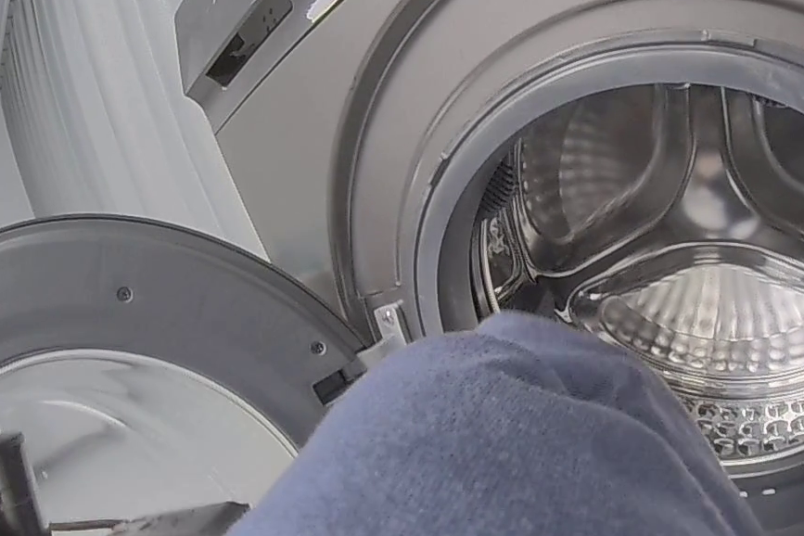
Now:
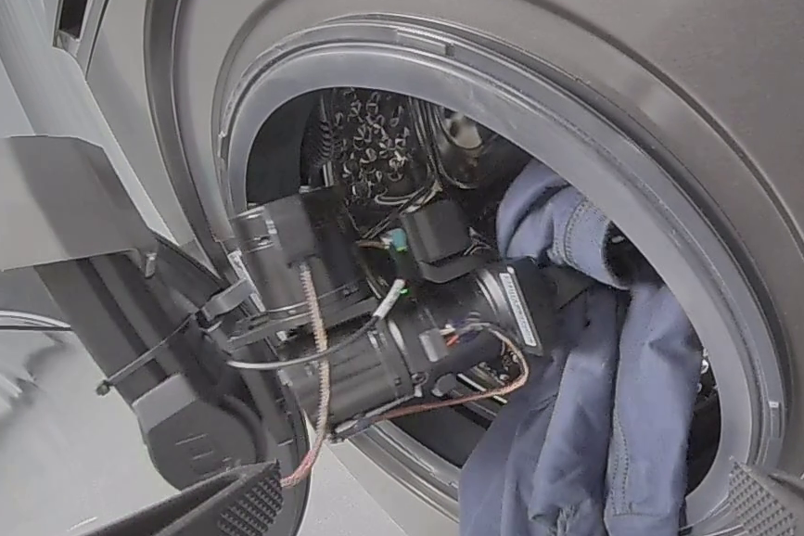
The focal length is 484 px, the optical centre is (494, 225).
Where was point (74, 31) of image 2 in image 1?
[225, 78]
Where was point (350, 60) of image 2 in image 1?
[652, 60]
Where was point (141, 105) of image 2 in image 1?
[312, 147]
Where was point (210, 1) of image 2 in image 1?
[463, 28]
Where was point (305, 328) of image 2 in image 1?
moved
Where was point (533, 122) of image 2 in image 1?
out of view
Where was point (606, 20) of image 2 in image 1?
out of view
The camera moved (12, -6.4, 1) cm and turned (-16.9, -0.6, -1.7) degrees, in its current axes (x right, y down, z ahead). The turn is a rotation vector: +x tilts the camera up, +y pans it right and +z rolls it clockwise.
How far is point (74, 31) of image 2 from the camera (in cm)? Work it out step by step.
In image 1: (225, 78)
Lens distortion: too large to triangulate
Depth ~ 28.6 cm
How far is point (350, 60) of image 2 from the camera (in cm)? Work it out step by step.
In image 1: (652, 60)
Lens distortion: too large to triangulate
Depth ~ 15.6 cm
